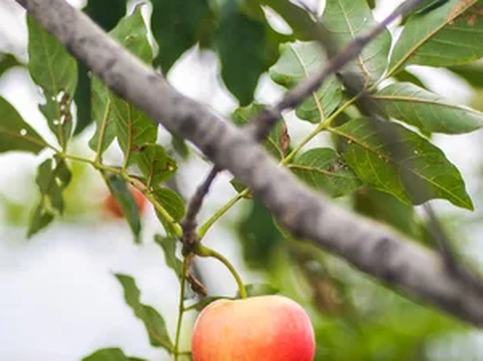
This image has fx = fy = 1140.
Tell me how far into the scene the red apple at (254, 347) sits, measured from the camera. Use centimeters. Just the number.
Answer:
59.6
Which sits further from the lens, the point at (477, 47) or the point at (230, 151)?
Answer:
point at (477, 47)
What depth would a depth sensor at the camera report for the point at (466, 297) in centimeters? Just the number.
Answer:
40.9
